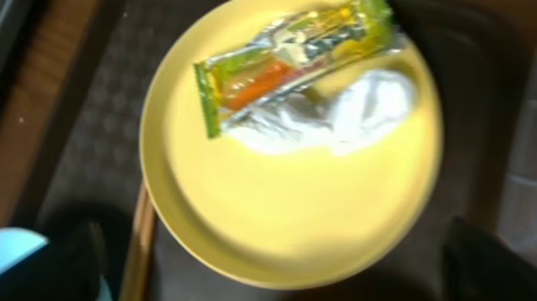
[request] How far do the fingertips need to slide left or right to match up with the yellow plate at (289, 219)?
[reply] Right 1.6 cm
[request] At what distance from the camera does the yellow plate appear?
[reply] 27.7 cm
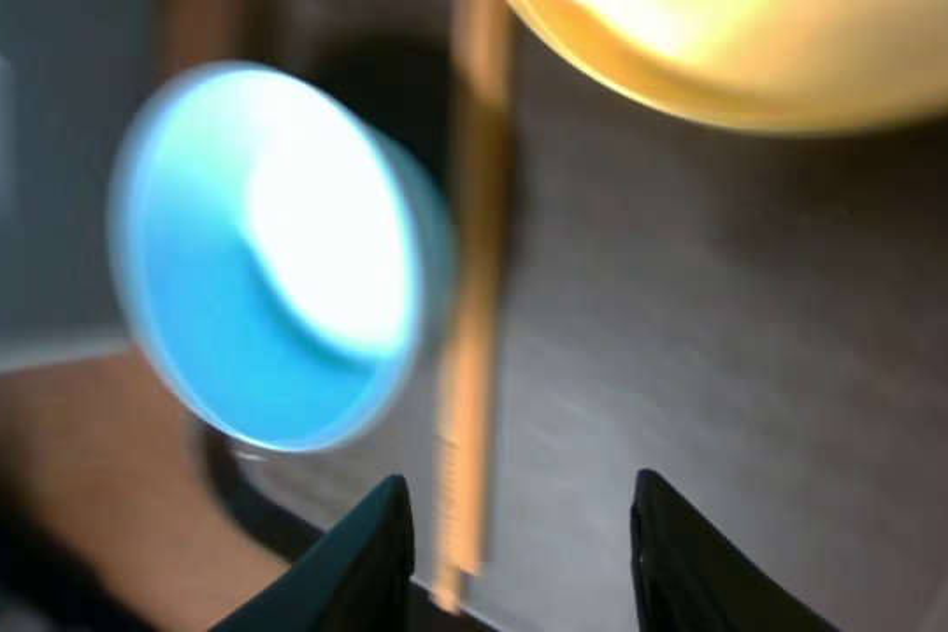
[request] How far do the fingertips need to slide left or right to match up with the yellow plate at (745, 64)?
[reply] Right 6.4 cm
[request] At what distance from the camera does the yellow plate appear?
[reply] 15.5 cm
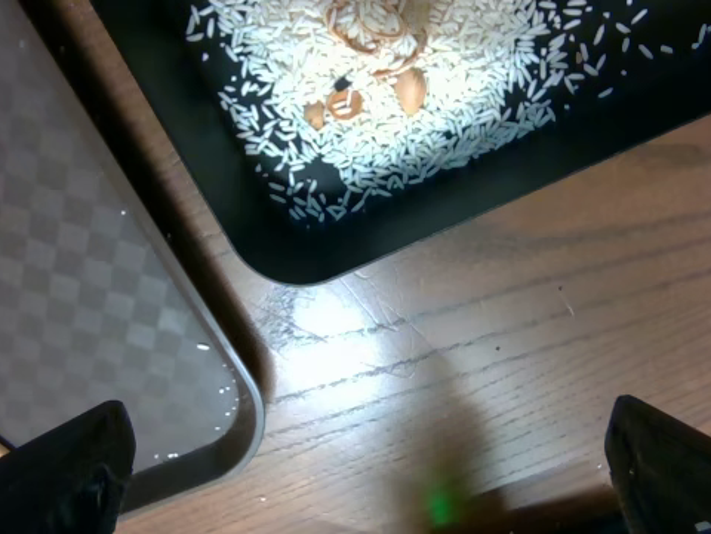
[request] How far do the fingertips need to slide left or right to match up with the black tray at (682, 86)?
[reply] Right 12.0 cm
[request] At what distance from the camera does the black tray at (682, 86) appear?
[reply] 17.8 cm
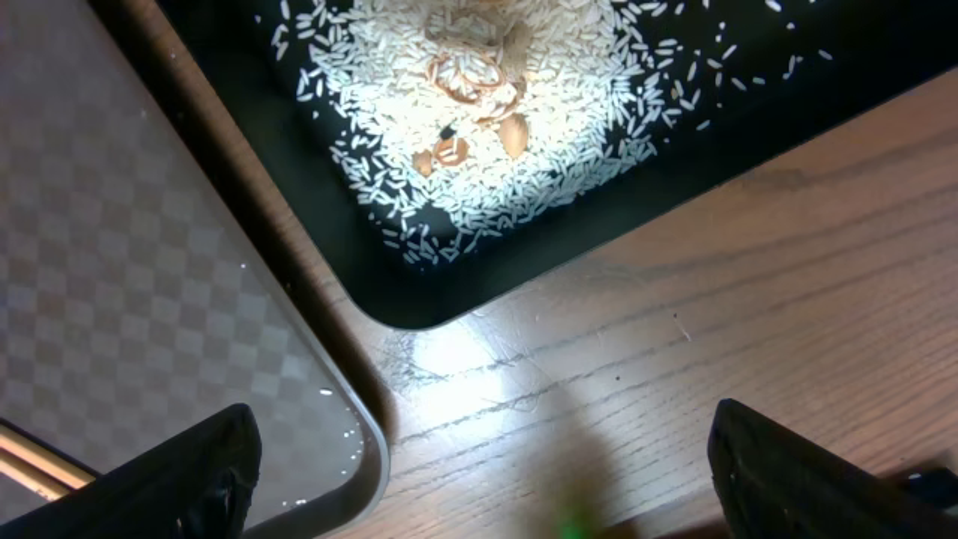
[request] How far do the fingertips need to slide left or right to match up with the chopstick at (45, 458)?
[reply] Left 21.7 cm
[request] At what distance from the camera does the black tray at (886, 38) appear?
[reply] 18.3 cm
